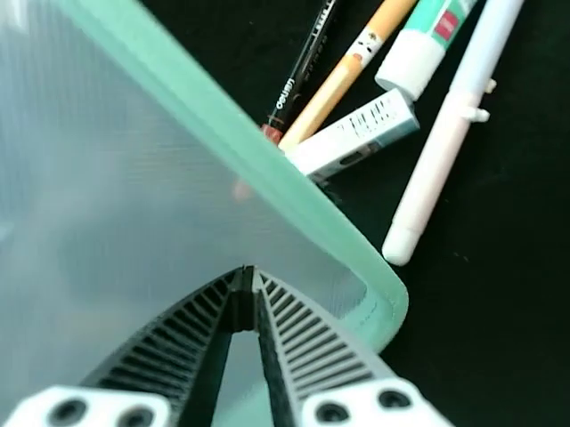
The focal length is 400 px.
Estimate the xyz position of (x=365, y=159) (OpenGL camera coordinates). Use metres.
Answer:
(0.036, 0.024, -0.180)

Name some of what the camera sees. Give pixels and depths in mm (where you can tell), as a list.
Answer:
- slim black pencil (298, 68): 192 mm
- small white rectangular case (355, 133): 168 mm
- orange pencil (352, 62): 178 mm
- long glossy white pen (449, 124): 153 mm
- pouch (106, 196)
- mint-and-white glue stick (418, 39): 158 mm

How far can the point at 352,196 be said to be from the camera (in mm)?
182

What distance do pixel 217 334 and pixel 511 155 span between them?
4.91 inches

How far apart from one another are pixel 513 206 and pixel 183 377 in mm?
129

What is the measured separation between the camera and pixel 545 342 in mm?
140

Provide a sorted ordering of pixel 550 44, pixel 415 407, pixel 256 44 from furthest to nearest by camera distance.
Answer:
1. pixel 256 44
2. pixel 550 44
3. pixel 415 407

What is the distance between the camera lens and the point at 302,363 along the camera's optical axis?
9.0 centimetres

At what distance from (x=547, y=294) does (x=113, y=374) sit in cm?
13.9

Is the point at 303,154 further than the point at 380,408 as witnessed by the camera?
Yes

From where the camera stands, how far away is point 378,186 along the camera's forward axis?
176 millimetres

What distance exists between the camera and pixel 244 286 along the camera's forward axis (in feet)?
0.413

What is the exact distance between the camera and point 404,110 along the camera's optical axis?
158mm

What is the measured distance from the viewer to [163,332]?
98 millimetres

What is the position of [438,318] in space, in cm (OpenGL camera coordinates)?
(6.0, -4.1, -15.8)

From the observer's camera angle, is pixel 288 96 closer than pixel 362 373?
No

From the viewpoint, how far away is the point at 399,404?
7.6cm
